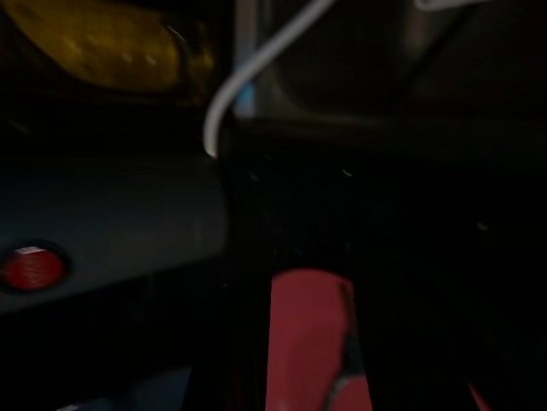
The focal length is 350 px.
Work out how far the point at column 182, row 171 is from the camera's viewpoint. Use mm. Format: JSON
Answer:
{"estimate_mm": 306}
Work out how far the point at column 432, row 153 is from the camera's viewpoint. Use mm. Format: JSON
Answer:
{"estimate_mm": 164}
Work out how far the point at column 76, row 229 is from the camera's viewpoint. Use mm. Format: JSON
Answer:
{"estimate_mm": 254}
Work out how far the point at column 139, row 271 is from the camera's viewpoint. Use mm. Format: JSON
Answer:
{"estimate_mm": 311}
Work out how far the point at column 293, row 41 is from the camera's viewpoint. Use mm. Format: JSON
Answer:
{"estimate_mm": 305}
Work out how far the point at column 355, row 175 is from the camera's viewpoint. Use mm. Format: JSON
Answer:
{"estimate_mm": 198}
